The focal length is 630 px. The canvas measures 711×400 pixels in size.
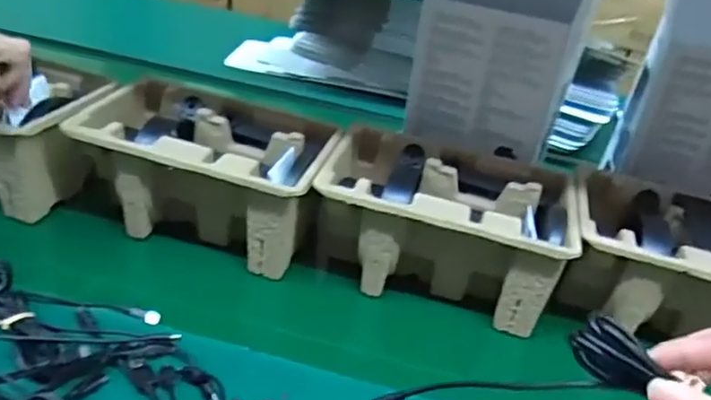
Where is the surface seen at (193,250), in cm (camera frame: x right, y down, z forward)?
(-15.7, 4.9, 60.7)

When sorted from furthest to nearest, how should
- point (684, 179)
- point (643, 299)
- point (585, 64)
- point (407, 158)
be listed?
1. point (585, 64)
2. point (684, 179)
3. point (407, 158)
4. point (643, 299)

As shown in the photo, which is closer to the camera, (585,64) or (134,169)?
(134,169)

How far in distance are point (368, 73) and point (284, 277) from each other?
502 millimetres

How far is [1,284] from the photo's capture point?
490 mm

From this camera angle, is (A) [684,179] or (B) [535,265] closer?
(B) [535,265]

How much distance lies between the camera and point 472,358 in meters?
0.549

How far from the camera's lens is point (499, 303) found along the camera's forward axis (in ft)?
1.822

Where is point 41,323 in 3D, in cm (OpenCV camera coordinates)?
(-23.4, 9.2, 46.9)

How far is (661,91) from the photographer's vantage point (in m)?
0.658

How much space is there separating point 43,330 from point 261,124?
0.284 m

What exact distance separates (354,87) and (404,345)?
1.817 ft

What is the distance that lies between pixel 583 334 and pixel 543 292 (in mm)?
240

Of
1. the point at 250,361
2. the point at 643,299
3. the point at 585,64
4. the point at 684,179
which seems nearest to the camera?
the point at 250,361

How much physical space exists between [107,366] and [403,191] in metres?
0.275

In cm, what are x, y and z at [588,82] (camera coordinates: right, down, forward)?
(35.2, -17.7, 94.4)

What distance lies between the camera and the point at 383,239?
541mm

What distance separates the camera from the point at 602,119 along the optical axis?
0.883m

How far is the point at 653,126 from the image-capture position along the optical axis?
676 mm

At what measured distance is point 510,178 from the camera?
0.606m

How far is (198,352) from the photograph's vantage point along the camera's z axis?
1.568ft

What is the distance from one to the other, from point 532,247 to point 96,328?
1.126 feet
